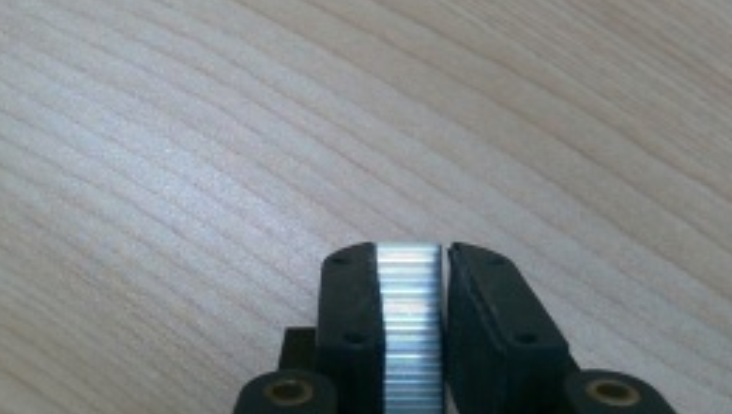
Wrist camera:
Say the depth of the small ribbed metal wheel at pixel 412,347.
3.6 inches
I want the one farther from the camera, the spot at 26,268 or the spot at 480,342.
the spot at 26,268
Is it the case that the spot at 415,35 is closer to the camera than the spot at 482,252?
no
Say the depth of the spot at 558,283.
4.8 inches
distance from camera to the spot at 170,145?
5.0 inches
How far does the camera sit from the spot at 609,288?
4.8 inches
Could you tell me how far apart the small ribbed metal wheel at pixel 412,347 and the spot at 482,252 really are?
0.7 inches
